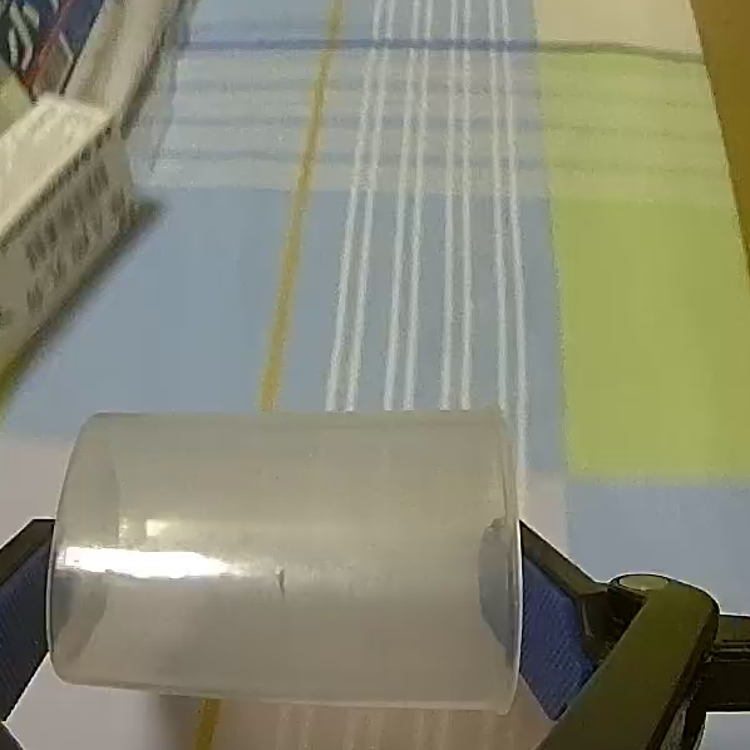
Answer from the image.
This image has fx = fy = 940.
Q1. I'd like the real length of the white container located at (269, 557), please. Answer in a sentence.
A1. It's 6.4 cm long.

